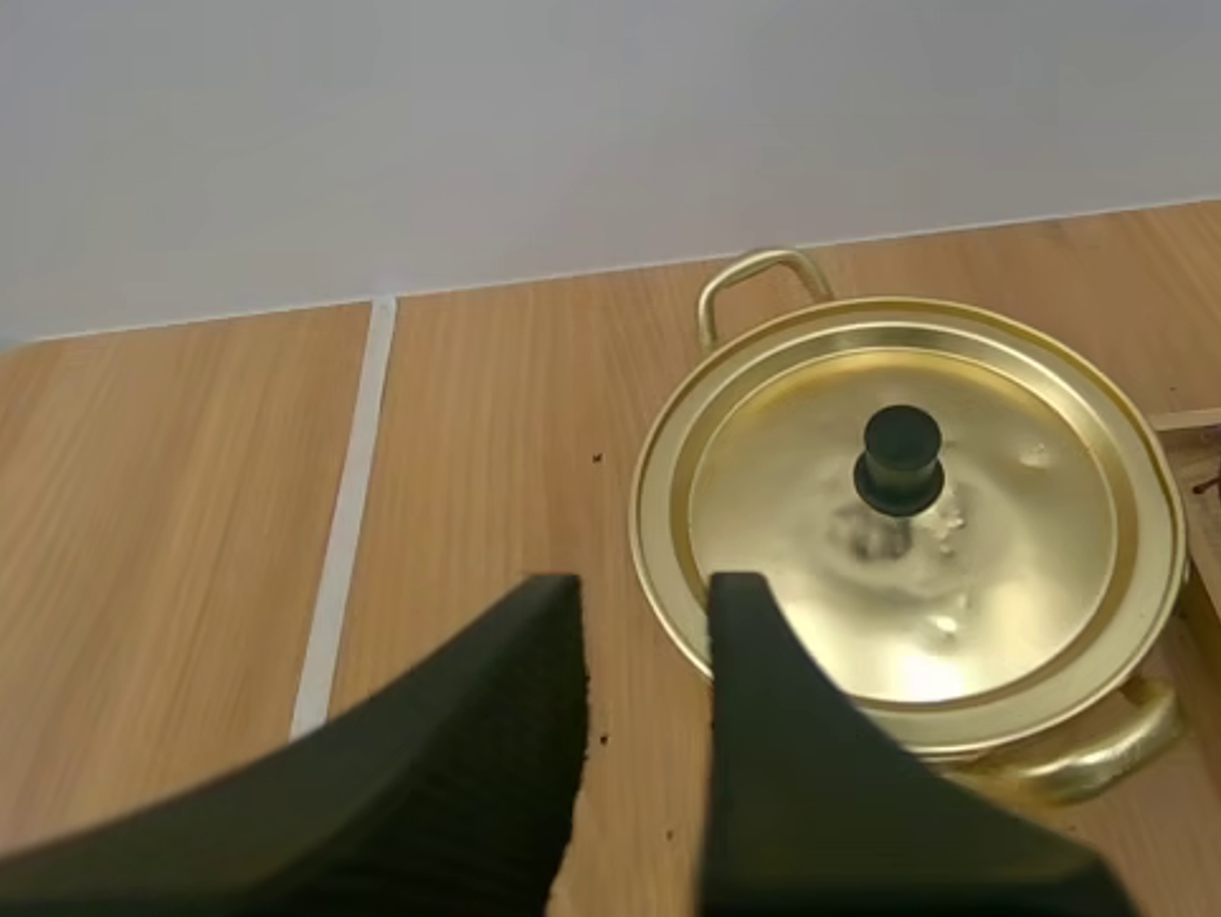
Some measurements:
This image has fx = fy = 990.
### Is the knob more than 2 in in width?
No.

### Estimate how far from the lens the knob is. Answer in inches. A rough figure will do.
11 in.

